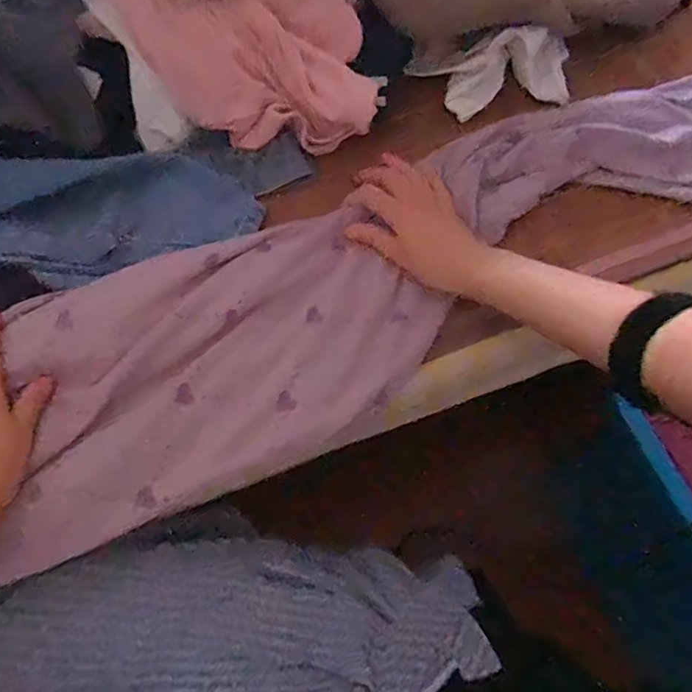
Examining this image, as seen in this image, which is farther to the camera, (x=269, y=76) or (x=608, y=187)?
(x=608, y=187)

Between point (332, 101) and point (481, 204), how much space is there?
0.550 feet

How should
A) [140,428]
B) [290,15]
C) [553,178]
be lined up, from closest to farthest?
[140,428]
[290,15]
[553,178]

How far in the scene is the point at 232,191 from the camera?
1.696ft

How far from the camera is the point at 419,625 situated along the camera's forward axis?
47.8 centimetres

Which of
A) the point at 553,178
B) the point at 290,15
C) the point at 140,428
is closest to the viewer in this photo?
the point at 140,428

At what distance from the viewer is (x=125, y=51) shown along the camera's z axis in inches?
18.46

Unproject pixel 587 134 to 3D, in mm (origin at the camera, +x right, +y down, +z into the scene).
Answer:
(232, -205, 547)

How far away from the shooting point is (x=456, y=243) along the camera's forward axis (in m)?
0.47

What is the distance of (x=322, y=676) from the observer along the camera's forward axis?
0.44 metres

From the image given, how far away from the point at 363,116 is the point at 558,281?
242 mm

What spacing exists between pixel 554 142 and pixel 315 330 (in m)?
0.30

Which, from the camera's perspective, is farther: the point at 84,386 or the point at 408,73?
the point at 408,73

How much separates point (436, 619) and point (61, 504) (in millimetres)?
299

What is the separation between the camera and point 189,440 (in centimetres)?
42.6

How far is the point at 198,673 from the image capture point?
0.43 meters

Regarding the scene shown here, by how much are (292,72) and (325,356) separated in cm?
26.2

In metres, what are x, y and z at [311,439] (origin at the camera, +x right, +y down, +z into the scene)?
(-0.026, 0.067, 0.435)

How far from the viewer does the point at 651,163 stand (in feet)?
1.82

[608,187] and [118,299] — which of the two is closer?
[118,299]

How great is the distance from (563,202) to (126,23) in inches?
16.44

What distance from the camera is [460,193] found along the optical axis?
20.30 inches

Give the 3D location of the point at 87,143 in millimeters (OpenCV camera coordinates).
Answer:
(-231, -182, 499)
